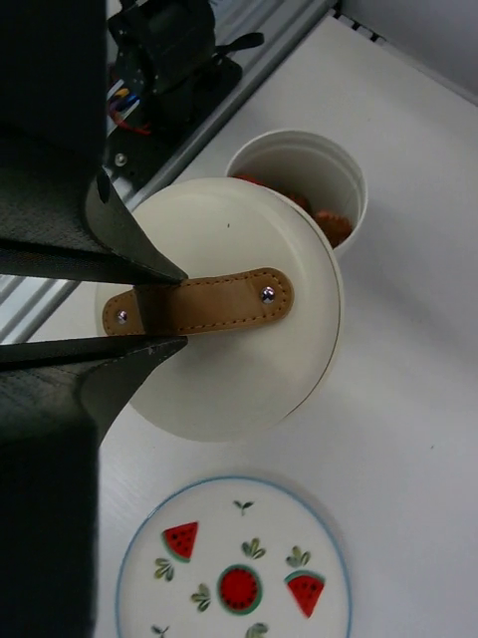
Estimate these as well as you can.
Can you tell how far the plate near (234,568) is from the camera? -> 0.352m.
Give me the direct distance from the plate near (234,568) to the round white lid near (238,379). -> 0.286m.
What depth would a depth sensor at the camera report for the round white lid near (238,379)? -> 0.151m.
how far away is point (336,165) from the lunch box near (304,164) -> 0.029m.
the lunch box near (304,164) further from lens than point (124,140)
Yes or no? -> No.
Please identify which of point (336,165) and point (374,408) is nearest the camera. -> Point (336,165).
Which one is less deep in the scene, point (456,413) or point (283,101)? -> Point (456,413).
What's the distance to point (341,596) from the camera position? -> 0.342m.
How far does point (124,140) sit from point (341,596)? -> 0.515m.
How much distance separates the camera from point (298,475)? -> 0.374m.
